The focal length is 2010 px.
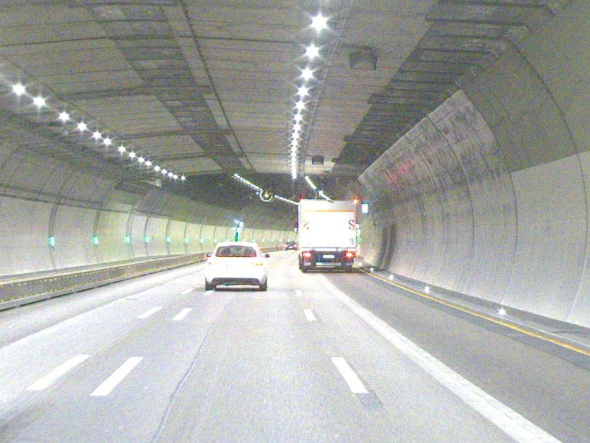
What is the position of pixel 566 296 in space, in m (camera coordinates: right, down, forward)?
(5.13, 1.42, 37.94)

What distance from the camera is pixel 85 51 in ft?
134

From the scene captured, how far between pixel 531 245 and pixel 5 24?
15.4 metres

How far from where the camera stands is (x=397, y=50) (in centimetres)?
3966

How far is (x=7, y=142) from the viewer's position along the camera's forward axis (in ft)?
216

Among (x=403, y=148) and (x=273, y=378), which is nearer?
(x=273, y=378)

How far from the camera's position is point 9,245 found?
73.1m

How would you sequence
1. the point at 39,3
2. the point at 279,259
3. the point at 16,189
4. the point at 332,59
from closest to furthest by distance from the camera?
the point at 39,3, the point at 332,59, the point at 279,259, the point at 16,189

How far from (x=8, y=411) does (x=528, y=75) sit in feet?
73.1

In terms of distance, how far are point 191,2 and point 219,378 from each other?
39.7 feet

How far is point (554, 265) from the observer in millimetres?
40999

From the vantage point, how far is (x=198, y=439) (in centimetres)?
1508

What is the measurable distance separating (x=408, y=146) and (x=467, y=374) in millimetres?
52014

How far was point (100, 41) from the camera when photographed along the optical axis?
38812 mm

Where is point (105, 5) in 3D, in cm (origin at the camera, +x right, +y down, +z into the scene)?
(-305, -345, 3246)

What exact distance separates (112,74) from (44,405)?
28.6m

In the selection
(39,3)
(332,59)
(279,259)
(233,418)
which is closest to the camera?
(233,418)

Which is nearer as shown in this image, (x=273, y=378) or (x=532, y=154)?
(x=273, y=378)

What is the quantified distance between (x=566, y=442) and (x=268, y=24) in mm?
21143

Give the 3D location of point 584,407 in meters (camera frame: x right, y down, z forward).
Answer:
(2.63, 1.67, 18.22)

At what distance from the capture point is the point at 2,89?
47.4 m

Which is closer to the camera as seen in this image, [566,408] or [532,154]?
[566,408]

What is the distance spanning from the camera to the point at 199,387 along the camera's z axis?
20.0 metres
